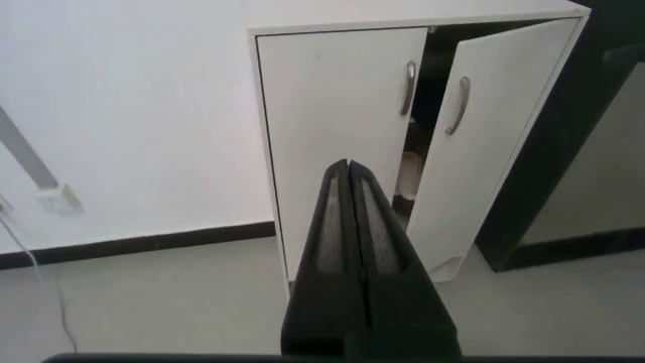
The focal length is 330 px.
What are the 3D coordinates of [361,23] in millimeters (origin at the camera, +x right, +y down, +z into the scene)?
(55, -224, 452)

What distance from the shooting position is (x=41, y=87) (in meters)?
0.719

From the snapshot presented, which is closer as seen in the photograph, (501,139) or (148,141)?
(501,139)

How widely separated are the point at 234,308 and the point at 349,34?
0.833 m

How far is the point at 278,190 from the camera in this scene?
62.3 centimetres

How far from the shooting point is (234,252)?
3.618ft

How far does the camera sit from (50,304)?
0.988 metres

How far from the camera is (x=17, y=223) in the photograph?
3.113 ft

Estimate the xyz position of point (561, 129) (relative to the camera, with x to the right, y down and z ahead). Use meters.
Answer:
(0.556, -0.133, 0.757)

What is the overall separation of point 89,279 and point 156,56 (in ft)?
2.485

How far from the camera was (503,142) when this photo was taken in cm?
67.5

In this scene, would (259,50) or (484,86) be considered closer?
(259,50)

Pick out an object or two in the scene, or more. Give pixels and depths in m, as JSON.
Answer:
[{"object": "pale slipper", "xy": [409, 176], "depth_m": 0.789}]

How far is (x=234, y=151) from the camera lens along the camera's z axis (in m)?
0.909

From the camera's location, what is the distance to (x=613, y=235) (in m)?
1.075

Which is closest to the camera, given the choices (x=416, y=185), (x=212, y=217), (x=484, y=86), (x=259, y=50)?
(x=259, y=50)

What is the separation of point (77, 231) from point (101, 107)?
462 mm

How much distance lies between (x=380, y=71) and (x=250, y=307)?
78.2cm
